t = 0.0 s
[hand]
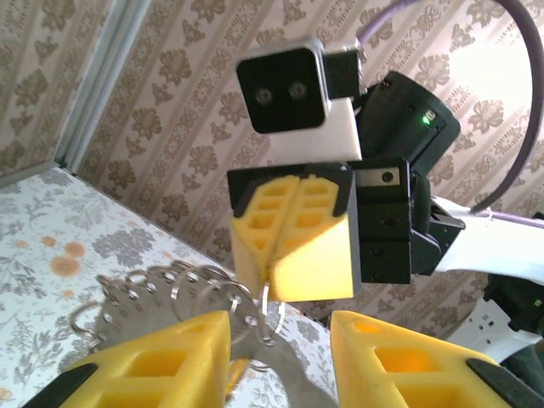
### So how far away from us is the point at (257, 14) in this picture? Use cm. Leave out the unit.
61.2

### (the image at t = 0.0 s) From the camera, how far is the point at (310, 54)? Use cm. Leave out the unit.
15.3

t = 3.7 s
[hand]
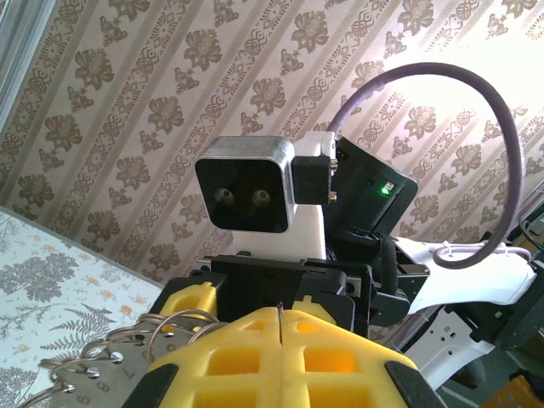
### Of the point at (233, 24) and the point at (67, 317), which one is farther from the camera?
point at (233, 24)

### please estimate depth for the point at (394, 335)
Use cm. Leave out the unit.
86.1

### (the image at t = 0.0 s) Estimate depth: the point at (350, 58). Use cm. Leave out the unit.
16.0

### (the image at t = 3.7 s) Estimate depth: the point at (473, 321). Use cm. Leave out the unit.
41.9

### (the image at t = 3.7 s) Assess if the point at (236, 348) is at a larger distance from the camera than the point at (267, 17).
nope

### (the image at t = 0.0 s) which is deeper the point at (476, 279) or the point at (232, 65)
point at (476, 279)

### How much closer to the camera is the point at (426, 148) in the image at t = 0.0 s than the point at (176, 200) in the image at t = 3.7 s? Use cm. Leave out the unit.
43.5

